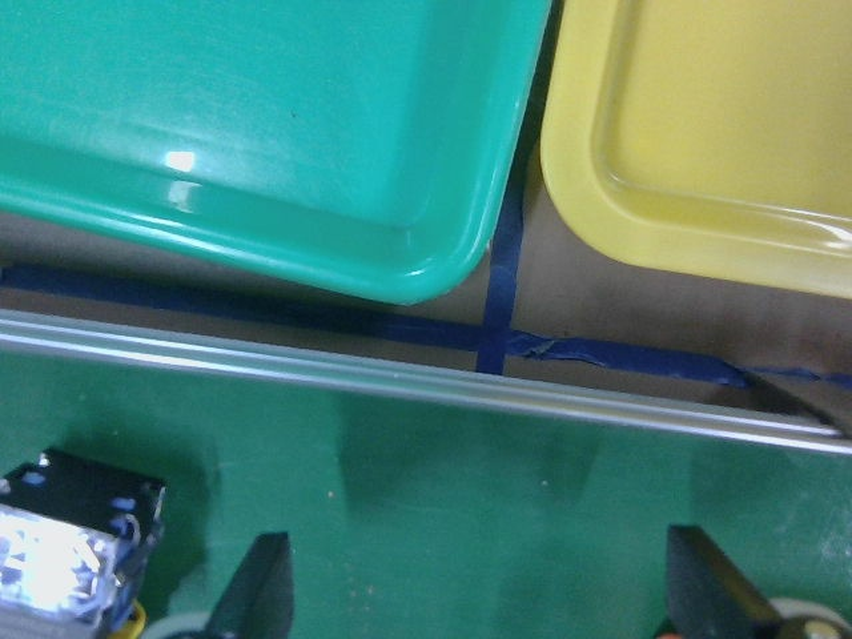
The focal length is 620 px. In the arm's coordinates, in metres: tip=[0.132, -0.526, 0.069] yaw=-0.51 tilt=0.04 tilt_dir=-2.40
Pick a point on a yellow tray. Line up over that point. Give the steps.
Yellow tray: at (696, 136)
Spot straight below the gripper: (473, 531)
Gap right in the picture ≈ 0.080 m
Gap up in the picture ≈ 0.108 m
Picture right, in the arm's axes = (cos(yaw), sin(yaw)) = (cos(-0.51), sin(-0.51)) = (0.873, -0.488)
Picture up, in the arm's axes = (-sin(yaw), cos(yaw)) = (0.488, 0.873)
Move = gap right * picture right + gap up * picture up = 0.080 * (0.873, -0.488) + 0.108 * (0.488, 0.873) = (0.123, 0.055) m
New position = tip + move = (0.132, -0.526) + (0.123, 0.055) = (0.255, -0.471) m
Length of the move = sqrt(0.123^2 + 0.055^2) = 0.135 m
Lined up to begin with (within 0.02 m)? 0.135 >= 0.02, so no
